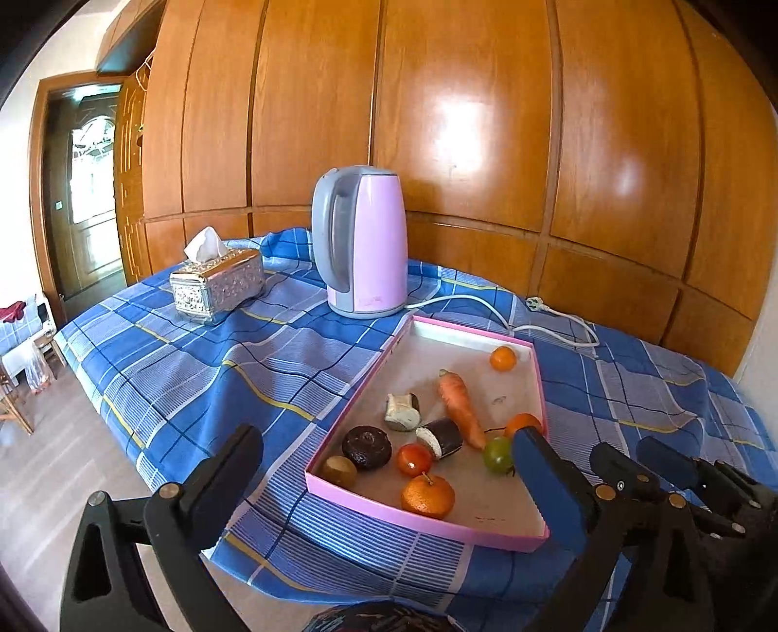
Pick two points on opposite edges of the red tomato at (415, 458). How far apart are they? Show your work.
Actual size ≈ 2.9 cm
Edges: (397, 465), (431, 453)
Apparent size = √((431 - 397)² + (465 - 453)²) = 36 px
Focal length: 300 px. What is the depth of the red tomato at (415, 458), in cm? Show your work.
Depth = focal length · actual size / apparent size = 300 · 2.9 / 36 = 24.2 cm
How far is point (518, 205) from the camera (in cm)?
51.7
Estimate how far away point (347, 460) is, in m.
0.22
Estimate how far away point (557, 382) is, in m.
0.37
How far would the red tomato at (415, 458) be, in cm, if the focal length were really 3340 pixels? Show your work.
Depth = focal length · actual size / apparent size = 3340 · 2.9 / 36 = 269.1 cm
